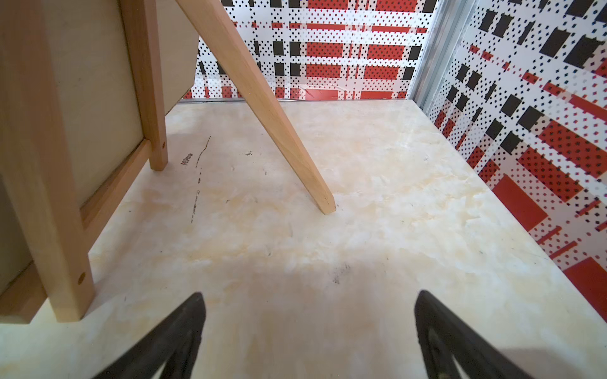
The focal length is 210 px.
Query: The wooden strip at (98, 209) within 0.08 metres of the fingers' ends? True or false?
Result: false
